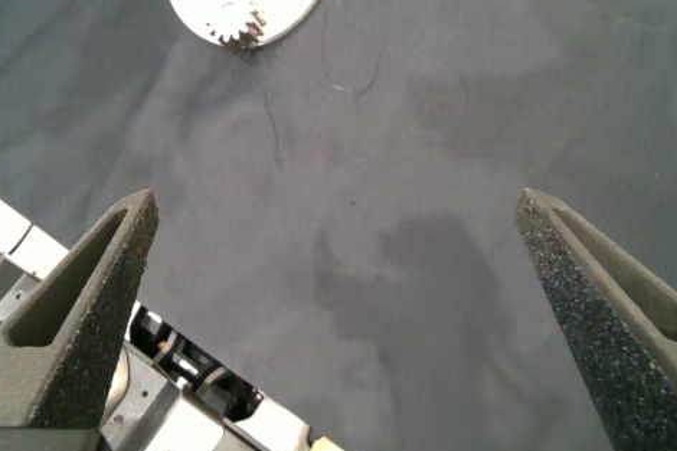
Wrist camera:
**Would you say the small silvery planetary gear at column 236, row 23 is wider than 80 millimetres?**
no

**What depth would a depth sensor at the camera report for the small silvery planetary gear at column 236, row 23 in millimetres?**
around 353 millimetres

